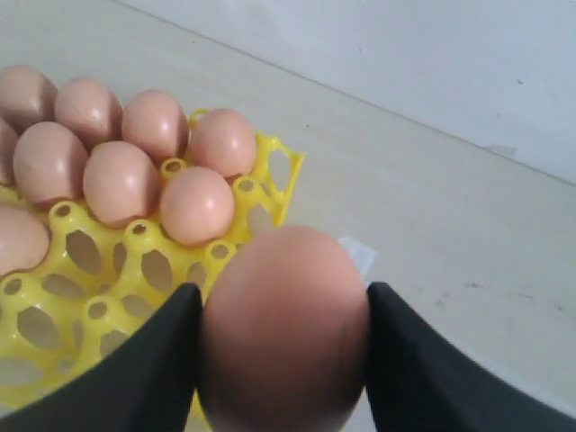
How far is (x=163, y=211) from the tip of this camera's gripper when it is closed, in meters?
0.150

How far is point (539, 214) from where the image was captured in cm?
31.8

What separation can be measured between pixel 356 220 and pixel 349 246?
0.94 inches

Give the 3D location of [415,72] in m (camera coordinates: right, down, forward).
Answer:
(0.099, -0.095, 0.342)

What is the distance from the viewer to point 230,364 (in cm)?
9.4

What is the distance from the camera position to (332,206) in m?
0.322

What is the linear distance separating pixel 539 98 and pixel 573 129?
33 mm

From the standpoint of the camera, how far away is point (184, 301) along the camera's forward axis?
0.342 feet

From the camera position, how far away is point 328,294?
0.098m

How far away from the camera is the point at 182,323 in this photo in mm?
97

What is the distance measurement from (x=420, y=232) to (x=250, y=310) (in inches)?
9.30

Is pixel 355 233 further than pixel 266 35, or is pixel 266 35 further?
pixel 266 35

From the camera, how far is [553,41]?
27.6cm

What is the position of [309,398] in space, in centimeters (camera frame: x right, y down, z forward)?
(0.5, 4.2, 9.2)

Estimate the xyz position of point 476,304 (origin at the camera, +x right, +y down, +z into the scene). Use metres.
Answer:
(0.119, 0.068, 0.279)

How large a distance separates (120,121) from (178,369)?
0.770 ft

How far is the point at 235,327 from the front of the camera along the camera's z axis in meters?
0.095

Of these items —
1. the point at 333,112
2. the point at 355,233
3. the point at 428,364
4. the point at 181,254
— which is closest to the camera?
the point at 428,364

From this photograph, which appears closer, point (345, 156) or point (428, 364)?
point (428, 364)

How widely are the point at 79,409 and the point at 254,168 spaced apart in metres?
0.235

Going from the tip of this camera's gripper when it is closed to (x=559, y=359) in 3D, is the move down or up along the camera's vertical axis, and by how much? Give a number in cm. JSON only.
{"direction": "down", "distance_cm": 6.3}

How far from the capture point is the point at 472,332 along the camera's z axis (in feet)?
0.882

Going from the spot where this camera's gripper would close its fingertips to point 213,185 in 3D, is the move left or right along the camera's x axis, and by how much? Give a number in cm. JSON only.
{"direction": "left", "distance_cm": 4.1}

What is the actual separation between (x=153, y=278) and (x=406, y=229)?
0.171 m

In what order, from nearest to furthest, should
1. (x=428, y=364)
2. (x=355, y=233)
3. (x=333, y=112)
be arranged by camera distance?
(x=428, y=364) < (x=355, y=233) < (x=333, y=112)

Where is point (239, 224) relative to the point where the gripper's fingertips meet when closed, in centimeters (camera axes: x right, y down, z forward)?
(-2.8, -1.4, 15.2)

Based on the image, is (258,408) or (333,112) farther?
(333,112)
